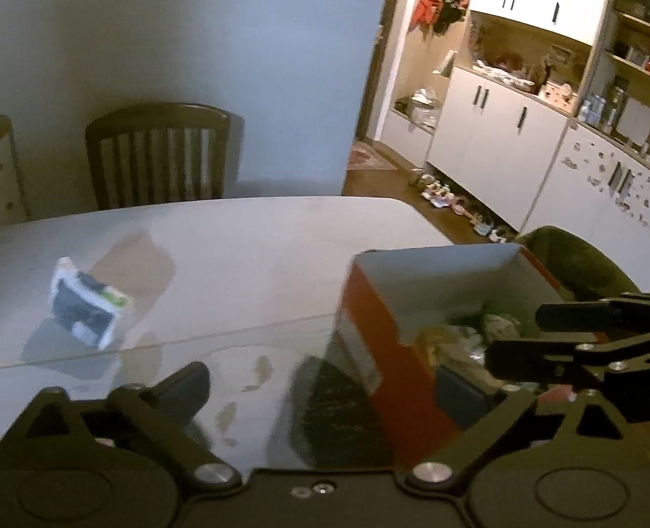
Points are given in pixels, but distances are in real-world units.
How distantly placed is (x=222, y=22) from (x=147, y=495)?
1241 millimetres

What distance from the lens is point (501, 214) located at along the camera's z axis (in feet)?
7.11

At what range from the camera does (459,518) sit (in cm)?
4.6

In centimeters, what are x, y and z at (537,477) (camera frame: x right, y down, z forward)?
(3.9, 3.8, 5.1)

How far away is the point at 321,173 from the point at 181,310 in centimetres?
116.6

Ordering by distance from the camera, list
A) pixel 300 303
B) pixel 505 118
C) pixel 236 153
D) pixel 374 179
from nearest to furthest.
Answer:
1. pixel 300 303
2. pixel 236 153
3. pixel 505 118
4. pixel 374 179

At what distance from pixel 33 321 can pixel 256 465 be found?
327mm

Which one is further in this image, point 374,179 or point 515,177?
point 374,179

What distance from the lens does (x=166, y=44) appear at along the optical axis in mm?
920

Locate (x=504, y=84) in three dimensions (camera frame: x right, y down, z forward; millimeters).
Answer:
(1130, -1153, 1955)

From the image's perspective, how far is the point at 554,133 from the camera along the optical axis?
1.71 meters

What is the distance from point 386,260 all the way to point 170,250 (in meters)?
0.31

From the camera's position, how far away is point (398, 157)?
2989mm

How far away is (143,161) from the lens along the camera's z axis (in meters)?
1.05

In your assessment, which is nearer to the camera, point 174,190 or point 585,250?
point 585,250

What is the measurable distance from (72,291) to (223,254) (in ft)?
0.74

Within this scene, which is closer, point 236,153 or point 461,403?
point 461,403

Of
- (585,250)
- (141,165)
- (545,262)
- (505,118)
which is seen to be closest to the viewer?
(585,250)

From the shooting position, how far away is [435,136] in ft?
8.48

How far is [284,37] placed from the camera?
1.07 metres

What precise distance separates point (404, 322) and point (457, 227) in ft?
6.71

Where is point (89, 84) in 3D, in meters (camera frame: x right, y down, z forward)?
(-0.722, -0.566, 0.876)

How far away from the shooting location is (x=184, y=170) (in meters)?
1.14
